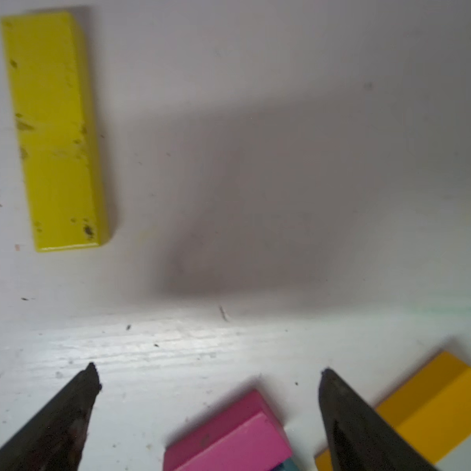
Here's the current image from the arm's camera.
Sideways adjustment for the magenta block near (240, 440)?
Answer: right: 1.9 centimeters
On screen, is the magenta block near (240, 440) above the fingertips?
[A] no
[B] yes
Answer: A
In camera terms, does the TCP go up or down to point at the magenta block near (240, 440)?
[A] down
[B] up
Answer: A
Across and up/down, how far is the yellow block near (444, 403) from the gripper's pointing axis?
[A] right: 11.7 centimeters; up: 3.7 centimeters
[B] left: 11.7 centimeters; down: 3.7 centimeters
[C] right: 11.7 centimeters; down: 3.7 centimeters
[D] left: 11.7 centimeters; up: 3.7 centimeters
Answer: C
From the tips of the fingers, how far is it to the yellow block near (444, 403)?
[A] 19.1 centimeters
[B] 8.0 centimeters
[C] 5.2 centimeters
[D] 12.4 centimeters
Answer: D
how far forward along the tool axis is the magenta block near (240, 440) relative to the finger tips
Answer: 1.0 centimeters
